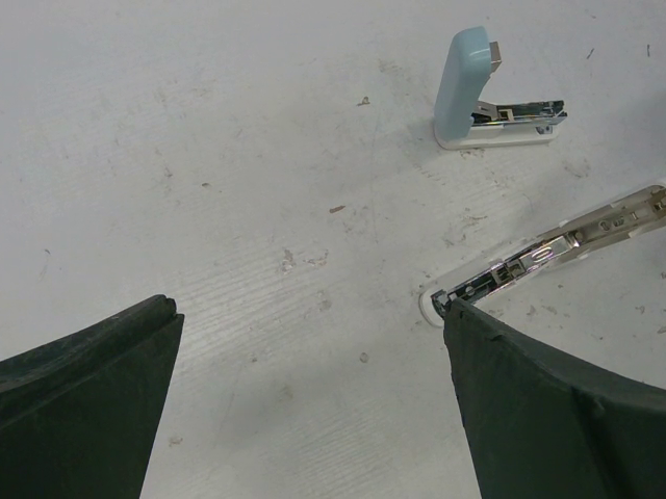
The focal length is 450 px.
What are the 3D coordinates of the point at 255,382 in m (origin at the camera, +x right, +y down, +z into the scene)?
(-0.053, 0.090, 0.305)

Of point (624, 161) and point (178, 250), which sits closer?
point (178, 250)

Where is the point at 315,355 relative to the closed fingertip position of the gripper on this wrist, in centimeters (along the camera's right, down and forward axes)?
(-0.4, 5.5, 16.5)

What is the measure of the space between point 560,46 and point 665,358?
27.7cm

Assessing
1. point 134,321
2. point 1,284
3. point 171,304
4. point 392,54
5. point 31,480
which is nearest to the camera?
point 31,480

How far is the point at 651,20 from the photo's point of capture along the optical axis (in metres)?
0.42

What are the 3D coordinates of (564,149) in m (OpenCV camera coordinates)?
(0.194, -0.084, 0.380)

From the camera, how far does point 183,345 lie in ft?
0.99

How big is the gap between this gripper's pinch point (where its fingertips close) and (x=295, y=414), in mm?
182

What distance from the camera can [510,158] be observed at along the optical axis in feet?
1.22

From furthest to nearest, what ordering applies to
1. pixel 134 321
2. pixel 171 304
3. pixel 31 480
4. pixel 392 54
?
1. pixel 392 54
2. pixel 171 304
3. pixel 134 321
4. pixel 31 480

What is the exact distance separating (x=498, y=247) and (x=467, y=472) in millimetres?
166

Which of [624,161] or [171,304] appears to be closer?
[171,304]

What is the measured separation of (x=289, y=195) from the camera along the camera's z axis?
0.34m

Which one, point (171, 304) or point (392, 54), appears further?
point (392, 54)

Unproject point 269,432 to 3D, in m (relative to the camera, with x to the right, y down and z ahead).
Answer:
(-0.043, 0.123, 0.299)

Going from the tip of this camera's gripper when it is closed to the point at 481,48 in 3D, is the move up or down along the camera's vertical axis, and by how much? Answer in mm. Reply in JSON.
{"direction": "up", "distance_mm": 129}

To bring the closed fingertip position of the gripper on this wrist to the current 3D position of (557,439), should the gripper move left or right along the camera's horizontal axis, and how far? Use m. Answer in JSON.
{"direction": "right", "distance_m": 0.046}

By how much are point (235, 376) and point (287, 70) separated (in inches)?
9.30

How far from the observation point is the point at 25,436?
2.85 inches

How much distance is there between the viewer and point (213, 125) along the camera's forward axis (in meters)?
0.34

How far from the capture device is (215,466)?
290 mm

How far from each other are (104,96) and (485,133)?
11.37 inches

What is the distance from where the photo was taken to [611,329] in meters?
0.35

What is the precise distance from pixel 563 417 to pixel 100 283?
301 mm

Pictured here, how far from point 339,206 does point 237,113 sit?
0.10 metres

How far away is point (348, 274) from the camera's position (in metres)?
0.33
